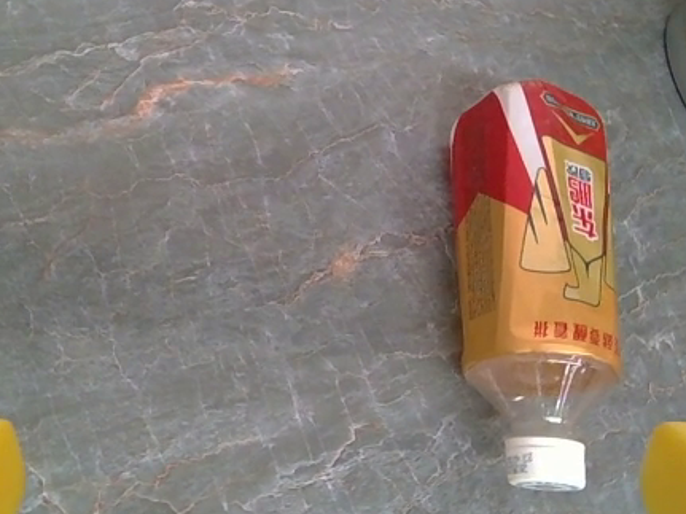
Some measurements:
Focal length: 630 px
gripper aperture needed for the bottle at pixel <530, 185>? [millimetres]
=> That'd be about 66 millimetres.
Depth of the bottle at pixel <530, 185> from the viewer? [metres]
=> Estimated at 0.275 metres.
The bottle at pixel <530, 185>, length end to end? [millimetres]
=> I'd put the bottle at pixel <530, 185> at 180 millimetres.
